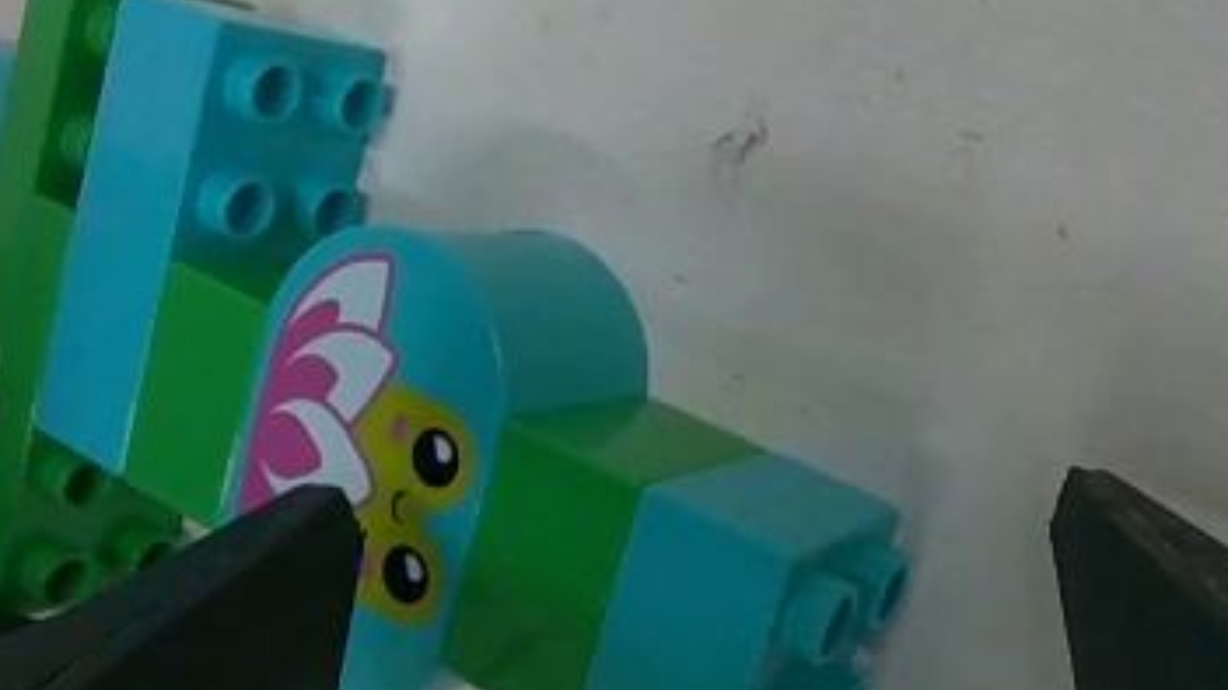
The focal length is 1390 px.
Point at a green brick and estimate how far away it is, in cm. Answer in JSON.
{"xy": [572, 478], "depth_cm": 15.3}
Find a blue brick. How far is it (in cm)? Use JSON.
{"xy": [764, 572], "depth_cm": 14.3}
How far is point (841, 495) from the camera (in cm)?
16.6
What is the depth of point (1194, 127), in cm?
15.1
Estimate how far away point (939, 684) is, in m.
0.168
